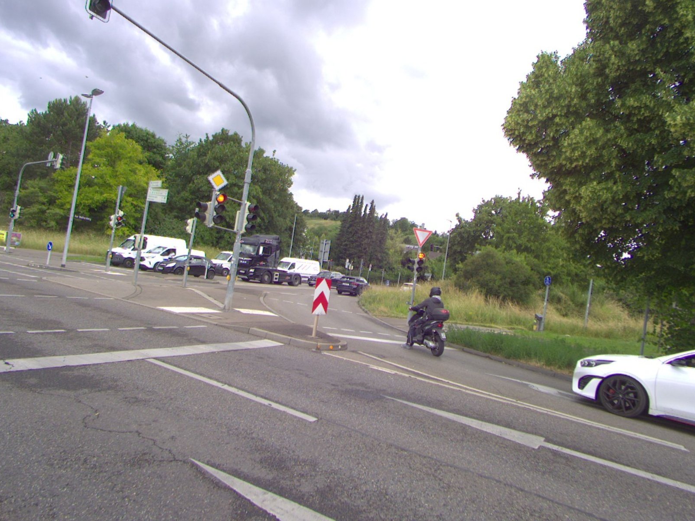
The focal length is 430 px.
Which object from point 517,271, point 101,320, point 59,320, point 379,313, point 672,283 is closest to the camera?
point 59,320

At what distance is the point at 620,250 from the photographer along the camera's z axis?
11879 millimetres

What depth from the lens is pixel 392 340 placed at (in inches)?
485

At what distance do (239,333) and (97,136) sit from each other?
5170 cm

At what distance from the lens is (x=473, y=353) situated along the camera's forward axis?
41.5ft

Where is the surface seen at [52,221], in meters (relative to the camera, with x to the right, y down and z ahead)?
(-30.32, -3.89, 44.32)

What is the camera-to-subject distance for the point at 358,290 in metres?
31.6

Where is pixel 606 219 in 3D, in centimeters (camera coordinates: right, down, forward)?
(585, -88, 970)

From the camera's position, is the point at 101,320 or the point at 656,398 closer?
the point at 656,398

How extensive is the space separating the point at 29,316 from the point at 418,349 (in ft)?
27.7

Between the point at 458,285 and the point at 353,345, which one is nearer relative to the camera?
the point at 353,345

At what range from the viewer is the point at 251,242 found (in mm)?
32943

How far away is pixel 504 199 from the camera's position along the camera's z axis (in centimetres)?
4606

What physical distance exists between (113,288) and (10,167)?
4779 cm

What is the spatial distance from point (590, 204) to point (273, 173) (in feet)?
180

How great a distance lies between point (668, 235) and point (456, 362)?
19.3 feet

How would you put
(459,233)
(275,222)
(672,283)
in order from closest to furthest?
1. (672,283)
2. (459,233)
3. (275,222)

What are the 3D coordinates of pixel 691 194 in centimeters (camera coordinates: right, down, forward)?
(662, -122, 827)

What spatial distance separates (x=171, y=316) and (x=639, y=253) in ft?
40.6

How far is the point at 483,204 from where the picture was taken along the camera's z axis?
1856 inches

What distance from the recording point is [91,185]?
4806cm

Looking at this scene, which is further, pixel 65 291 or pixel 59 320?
pixel 65 291

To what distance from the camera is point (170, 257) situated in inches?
1216
